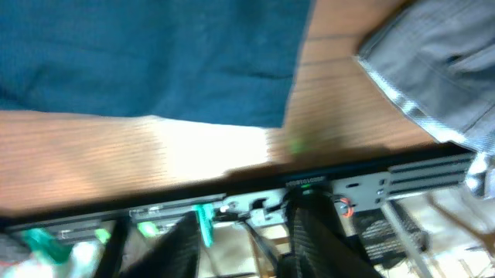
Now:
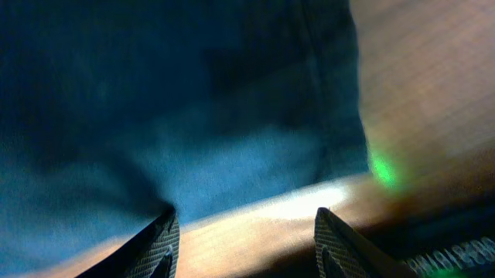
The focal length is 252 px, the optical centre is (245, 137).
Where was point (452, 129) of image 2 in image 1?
[322, 126]
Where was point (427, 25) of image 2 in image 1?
[321, 88]
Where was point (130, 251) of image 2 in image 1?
on the gripper
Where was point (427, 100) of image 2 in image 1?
[317, 112]
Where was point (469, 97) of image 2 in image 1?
[328, 116]
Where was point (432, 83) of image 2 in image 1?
[319, 106]
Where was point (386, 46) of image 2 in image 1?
[309, 89]
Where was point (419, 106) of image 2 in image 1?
[314, 113]
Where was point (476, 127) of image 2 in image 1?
[329, 128]
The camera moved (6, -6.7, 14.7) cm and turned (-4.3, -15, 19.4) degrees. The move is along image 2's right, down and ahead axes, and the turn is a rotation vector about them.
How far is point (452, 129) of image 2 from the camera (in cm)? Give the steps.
Match in image 1: (322, 126)
Lens distortion: small
Without the rotation = (322, 126) rotated by (4.3, 15, -19.4) degrees = (389, 64)
Parallax in y = 64 − 129 = -65 px
Pixels from centre = 64 − 137 = -73 px
Depth = (focal length × move down − pixels from centre × move ahead) ÷ parallax = (252 × (-6.7) − (-73) × 14.7) ÷ (-65) = (-1688.4 − (-1073.1)) ÷ (-65) = -615.3 ÷ (-65) = 9.5 cm
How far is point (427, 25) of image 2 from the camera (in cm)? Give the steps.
Match in image 1: (321, 88)
Lens distortion: small
Without the rotation = (321, 88) rotated by (4.3, 15, -19.4) degrees = (374, 23)
Parallax in x = 374 − 427 = -53 px
Pixels from centre = 374 − 245 = 129 px
Depth = (focal length × move right − pixels from centre × move ahead) ÷ parallax = (252 × 6 − 129 × 14.7) ÷ (-53) = (1512 − 1896.3) ÷ (-53) = -384.3 ÷ (-53) = 7.3 cm
